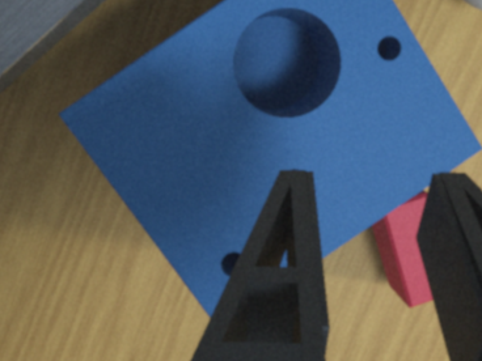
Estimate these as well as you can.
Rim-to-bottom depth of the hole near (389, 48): 1.4 cm
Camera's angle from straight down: 12 degrees
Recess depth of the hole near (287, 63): 3.3 cm
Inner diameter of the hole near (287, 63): 3.3 cm
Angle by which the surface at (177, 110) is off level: 0 degrees
